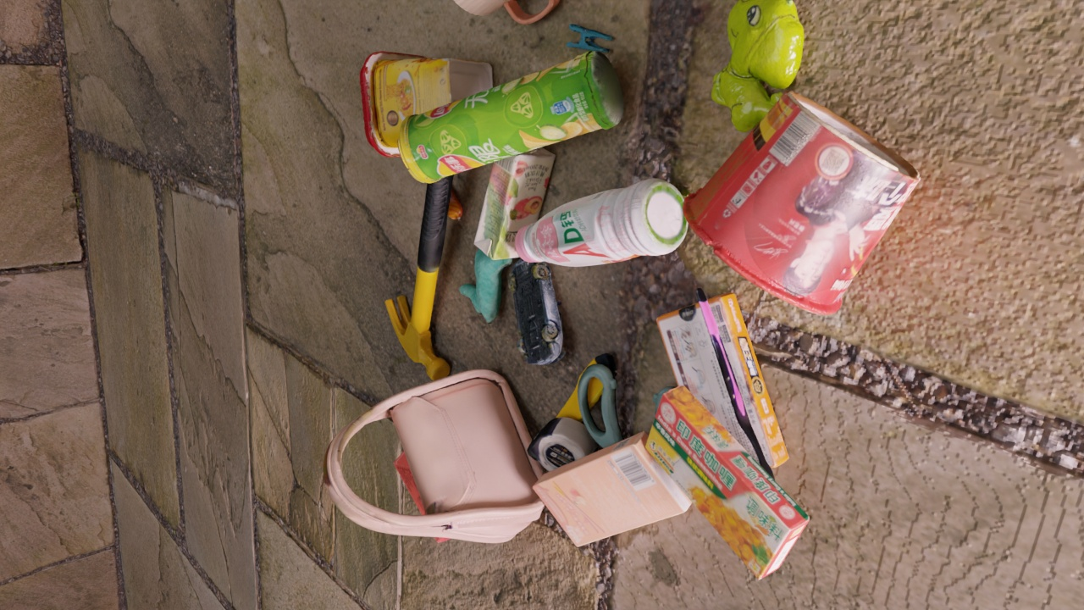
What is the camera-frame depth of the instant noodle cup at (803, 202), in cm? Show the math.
Edge pixels: (847, 120), (743, 277)
Actual size across the view ≈ 13.4 cm
Apparent size = sqrt((847 - 743)^2 + (277 - 120)^2) = 188 px
Focal length ≈ 780 px
Distance from the camera = focal length * actual size / apparent size = 780 * 13.4 / 188 = 55.6 cm
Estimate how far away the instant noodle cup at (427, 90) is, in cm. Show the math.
Edge pixels: (360, 83), (493, 83)
Actual size across the view ≈ 14.9 cm
Apparent size = 493 - 360 = 133 px
Distance from the camera = focal length * actual size / apparent size = 780 * 14.9 / 133 = 87.4 cm
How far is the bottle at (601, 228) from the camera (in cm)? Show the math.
Edge pixels: (514, 240), (684, 212)
Actual size across the view ≈ 16.6 cm
Apparent size = sqrt((684 - 514)^2 + (240 - 212)^2) = 172 px
Distance from the camera = focal length * actual size / apparent size = 780 * 16.6 / 172 = 75.3 cm
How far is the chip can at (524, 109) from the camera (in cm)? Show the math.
Edge pixels: (399, 153), (621, 85)
Actual size across the view ≈ 22.4 cm
Apparent size = sqrt((621 - 399)^2 + (153 - 85)^2) = 232 px
Distance from the camera = focal length * actual size / apparent size = 780 * 22.4 / 232 = 75.3 cm
